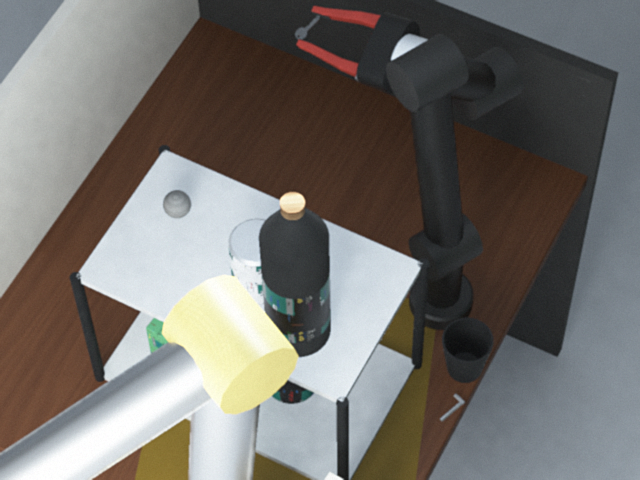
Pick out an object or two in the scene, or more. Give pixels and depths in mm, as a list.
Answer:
- ball (177, 204): 2532 mm

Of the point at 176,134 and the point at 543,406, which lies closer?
the point at 176,134

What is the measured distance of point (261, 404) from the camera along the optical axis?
272.6 cm

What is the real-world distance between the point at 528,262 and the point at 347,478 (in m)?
0.49

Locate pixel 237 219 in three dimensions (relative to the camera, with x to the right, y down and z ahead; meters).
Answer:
(-0.115, -0.029, 2.561)

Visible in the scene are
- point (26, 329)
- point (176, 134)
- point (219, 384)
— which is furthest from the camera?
point (176, 134)

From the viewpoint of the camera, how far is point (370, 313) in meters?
2.48

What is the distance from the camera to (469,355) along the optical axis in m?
2.77

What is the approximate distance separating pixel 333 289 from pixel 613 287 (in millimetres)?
1175

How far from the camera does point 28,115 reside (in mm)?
2674

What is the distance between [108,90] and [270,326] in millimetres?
1011

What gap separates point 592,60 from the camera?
382.9 cm

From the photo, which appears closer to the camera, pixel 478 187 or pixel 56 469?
pixel 56 469

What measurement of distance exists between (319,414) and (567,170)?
0.60m

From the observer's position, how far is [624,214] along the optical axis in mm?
3626

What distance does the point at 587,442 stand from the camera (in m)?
3.36

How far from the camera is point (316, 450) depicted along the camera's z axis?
268.5cm

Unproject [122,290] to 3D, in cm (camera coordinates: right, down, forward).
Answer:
(-27.0, 6.9, 250.3)
